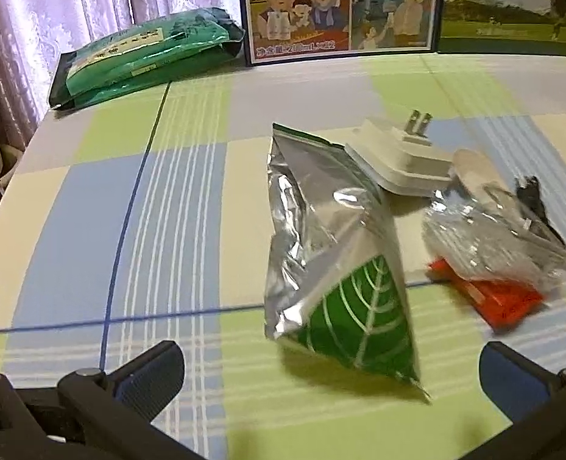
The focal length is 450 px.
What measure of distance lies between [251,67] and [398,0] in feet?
0.594

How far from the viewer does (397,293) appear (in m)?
0.229

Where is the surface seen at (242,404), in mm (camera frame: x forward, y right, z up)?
(223, -23, -90)

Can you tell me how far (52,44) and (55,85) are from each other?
3.469ft

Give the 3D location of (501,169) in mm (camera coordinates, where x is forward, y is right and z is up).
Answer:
(338, 177, 50)

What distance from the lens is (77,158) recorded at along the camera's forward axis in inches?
15.27

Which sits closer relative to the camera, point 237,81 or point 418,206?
point 418,206

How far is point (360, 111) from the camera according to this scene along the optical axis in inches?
16.10

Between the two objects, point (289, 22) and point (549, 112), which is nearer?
point (549, 112)

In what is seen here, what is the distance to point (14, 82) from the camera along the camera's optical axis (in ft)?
4.120

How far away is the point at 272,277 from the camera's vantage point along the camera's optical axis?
248mm

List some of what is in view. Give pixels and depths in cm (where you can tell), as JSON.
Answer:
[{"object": "white plug adapter", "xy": [401, 156], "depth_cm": 28.4}, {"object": "silver-and-green foil pouch", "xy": [337, 260], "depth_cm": 22.5}, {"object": "crumpled clear plastic wrapper", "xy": [489, 242]}, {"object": "red packet", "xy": [501, 300], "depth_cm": 23.2}]

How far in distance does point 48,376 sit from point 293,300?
0.159 meters

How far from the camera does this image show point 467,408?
0.208 metres

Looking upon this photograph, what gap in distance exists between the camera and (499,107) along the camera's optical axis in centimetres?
40.5

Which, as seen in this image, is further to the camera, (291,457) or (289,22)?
(289,22)

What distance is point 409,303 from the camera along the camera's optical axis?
259 millimetres

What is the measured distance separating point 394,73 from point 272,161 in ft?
0.783
